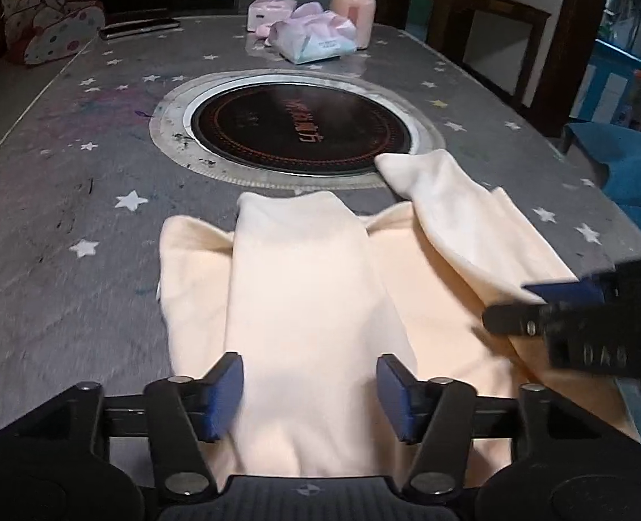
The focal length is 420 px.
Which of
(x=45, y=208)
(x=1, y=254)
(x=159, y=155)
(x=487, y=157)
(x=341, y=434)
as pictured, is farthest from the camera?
(x=487, y=157)

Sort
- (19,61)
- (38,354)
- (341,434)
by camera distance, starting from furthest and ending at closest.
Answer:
(19,61), (38,354), (341,434)

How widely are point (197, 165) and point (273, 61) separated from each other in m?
0.325

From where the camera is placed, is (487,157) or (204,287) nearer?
(204,287)

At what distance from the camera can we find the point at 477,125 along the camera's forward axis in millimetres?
493

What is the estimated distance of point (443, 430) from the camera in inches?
3.10

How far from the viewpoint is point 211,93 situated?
47.1 cm

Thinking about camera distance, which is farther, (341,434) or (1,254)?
(1,254)

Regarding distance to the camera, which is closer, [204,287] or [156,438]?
[156,438]

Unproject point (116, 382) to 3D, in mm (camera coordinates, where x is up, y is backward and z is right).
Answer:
(-62, -189, -103)

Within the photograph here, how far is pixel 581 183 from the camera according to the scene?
0.429 m

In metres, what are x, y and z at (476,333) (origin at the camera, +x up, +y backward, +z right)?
(-0.043, -0.235, 0.092)

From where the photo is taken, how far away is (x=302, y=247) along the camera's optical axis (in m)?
0.252

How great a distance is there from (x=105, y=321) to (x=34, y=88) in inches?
108.28

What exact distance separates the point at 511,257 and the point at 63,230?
0.327 metres

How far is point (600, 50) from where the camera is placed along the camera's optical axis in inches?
84.81

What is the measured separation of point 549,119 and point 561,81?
0.864 feet

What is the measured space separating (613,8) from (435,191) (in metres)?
3.682

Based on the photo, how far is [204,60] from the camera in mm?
568

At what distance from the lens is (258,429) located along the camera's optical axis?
164mm

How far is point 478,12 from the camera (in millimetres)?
2469

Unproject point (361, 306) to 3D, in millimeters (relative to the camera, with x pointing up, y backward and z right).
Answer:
(-24, -222, 22)

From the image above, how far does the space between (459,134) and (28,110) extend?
539 mm
